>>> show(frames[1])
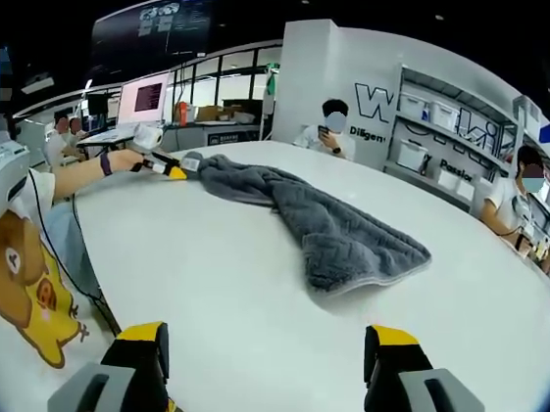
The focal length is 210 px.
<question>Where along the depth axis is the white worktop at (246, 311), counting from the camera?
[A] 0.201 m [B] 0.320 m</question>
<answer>[A] 0.201 m</answer>
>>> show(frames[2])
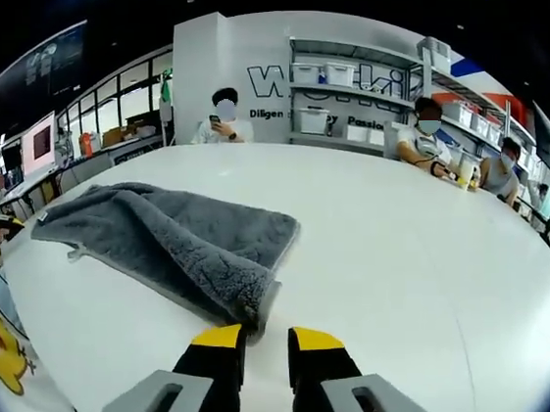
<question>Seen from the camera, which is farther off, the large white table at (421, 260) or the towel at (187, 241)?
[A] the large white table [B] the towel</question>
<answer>[A] the large white table</answer>
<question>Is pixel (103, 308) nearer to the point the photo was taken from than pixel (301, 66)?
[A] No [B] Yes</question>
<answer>[B] Yes</answer>
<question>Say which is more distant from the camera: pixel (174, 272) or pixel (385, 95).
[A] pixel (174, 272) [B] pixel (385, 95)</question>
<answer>[B] pixel (385, 95)</answer>
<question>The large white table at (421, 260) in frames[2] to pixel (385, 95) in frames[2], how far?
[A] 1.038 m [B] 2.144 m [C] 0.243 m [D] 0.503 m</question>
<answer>[B] 2.144 m</answer>
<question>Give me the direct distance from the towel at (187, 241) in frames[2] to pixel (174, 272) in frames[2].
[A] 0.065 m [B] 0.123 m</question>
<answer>[A] 0.065 m</answer>
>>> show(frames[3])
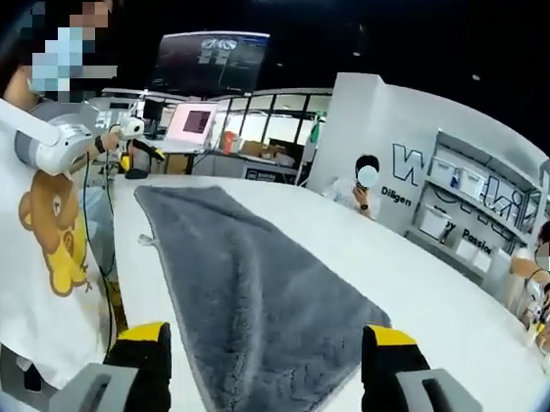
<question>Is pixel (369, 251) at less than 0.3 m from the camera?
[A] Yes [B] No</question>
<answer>[B] No</answer>
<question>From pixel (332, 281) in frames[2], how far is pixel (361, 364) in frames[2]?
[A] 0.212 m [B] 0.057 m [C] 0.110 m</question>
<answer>[C] 0.110 m</answer>
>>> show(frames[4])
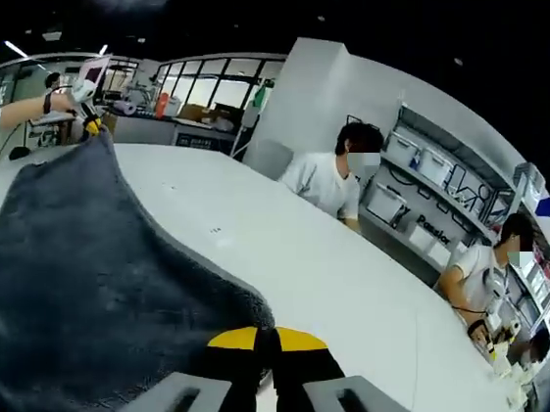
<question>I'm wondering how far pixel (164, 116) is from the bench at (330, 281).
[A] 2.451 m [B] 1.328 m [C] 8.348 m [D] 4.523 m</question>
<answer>[A] 2.451 m</answer>
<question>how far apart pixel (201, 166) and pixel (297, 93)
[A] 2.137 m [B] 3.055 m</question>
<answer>[A] 2.137 m</answer>
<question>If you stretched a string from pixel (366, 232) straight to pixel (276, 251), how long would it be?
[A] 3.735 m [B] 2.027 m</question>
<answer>[B] 2.027 m</answer>
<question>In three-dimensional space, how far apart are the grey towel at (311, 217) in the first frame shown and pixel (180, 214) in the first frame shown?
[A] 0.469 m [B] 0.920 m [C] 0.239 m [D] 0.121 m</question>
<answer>[C] 0.239 m</answer>
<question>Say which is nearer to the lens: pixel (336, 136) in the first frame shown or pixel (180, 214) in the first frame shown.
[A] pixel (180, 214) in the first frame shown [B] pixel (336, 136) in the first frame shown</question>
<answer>[A] pixel (180, 214) in the first frame shown</answer>
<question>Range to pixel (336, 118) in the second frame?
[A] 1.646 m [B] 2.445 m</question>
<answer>[B] 2.445 m</answer>
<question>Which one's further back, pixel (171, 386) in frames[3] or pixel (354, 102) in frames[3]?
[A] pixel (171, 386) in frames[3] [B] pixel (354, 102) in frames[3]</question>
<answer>[B] pixel (354, 102) in frames[3]</answer>
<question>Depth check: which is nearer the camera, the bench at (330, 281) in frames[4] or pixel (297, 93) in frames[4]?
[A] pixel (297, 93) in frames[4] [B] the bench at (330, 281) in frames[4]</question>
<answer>[B] the bench at (330, 281) in frames[4]</answer>
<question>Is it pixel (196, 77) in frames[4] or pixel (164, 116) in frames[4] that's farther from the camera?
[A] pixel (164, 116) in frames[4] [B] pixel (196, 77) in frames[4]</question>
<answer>[B] pixel (196, 77) in frames[4]</answer>
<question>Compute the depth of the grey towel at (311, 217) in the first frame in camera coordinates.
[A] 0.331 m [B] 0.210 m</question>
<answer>[A] 0.331 m</answer>
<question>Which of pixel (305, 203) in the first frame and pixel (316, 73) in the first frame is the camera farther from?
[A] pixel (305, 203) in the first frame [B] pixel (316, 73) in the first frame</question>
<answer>[B] pixel (316, 73) in the first frame</answer>
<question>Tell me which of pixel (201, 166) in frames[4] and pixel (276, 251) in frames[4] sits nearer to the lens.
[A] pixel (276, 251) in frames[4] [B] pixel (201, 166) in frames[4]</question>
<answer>[A] pixel (276, 251) in frames[4]</answer>
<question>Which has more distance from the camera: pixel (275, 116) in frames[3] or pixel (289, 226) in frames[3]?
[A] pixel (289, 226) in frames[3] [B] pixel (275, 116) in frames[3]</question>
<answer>[B] pixel (275, 116) in frames[3]</answer>
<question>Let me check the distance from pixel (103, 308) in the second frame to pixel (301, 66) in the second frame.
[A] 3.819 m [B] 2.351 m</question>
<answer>[B] 2.351 m</answer>
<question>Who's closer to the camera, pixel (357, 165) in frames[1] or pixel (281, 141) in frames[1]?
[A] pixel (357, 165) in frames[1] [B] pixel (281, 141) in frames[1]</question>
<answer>[A] pixel (357, 165) in frames[1]</answer>
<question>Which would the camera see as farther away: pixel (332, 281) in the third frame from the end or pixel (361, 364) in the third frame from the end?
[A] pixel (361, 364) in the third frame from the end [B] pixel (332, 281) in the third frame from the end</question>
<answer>[B] pixel (332, 281) in the third frame from the end</answer>
